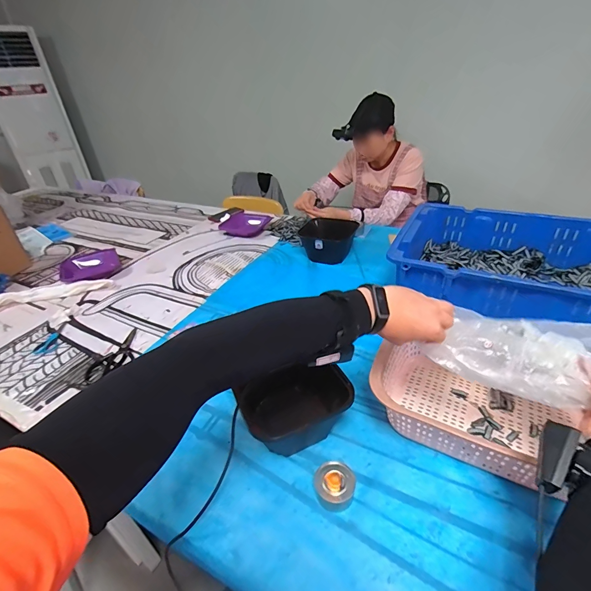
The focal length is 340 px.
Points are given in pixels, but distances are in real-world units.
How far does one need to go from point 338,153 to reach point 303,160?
0.221 meters

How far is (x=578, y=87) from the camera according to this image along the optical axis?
5.940 ft

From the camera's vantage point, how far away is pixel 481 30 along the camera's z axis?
1812mm

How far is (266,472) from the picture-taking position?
0.548 metres

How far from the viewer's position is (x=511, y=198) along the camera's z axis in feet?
7.128

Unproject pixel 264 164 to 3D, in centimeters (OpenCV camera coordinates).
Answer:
(-18.7, -78.6, 201.3)

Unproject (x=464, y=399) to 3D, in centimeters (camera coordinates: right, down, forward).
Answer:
(31.9, 19.6, 63.5)

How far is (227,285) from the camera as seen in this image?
1.103 meters

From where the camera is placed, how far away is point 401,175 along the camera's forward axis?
1.438m

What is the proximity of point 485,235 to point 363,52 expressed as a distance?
1543 mm

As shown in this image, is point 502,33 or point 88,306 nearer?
point 88,306

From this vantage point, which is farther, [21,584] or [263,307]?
[263,307]

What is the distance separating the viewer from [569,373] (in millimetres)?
474

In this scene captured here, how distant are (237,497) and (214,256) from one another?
93.5 centimetres

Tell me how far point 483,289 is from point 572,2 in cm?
198.3

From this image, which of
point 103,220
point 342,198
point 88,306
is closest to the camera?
point 88,306

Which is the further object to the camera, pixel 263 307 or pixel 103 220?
pixel 103 220

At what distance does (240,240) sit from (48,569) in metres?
1.259

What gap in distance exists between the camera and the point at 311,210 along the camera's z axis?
4.513 feet

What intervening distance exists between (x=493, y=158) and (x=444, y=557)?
232.4 cm

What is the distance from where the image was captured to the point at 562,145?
1.975 m

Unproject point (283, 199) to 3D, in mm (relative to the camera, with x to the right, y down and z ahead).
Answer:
(-77, -632, 2220)

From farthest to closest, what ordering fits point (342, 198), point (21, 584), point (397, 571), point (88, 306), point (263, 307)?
point (342, 198) > point (88, 306) > point (397, 571) > point (263, 307) > point (21, 584)
